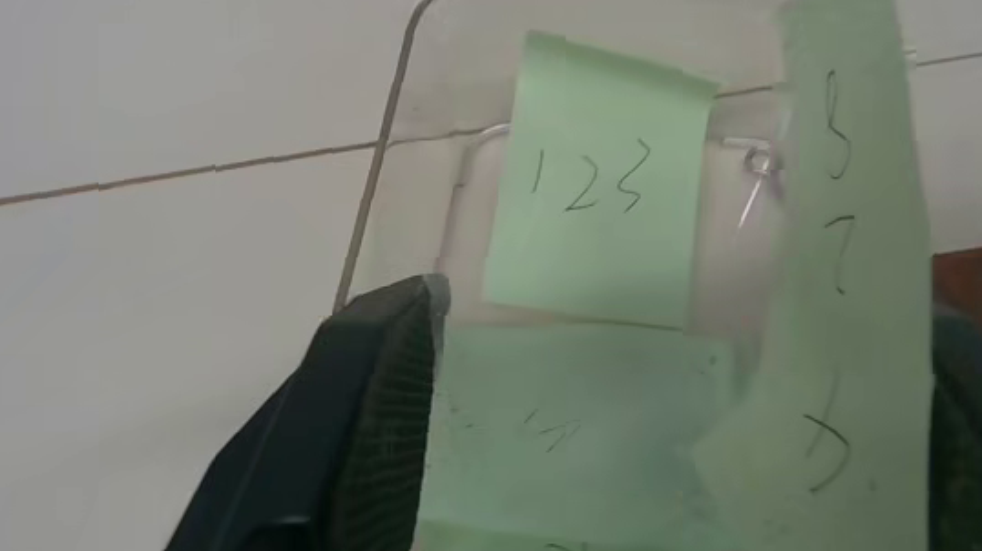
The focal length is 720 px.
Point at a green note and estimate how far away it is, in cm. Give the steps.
Pixel: (599, 183)
Endpoints: (506, 166), (697, 198)
Size in pixels = sqrt((697 - 506)^2 + (198 - 166)^2) = 194 px
Physical size: about 5.7 cm
Depth = focal length * physical size / size in pixels = 720 * 5.7 / 194 = 21.2 cm
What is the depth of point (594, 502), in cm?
16.4
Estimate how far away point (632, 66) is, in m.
0.214
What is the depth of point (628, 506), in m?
0.163
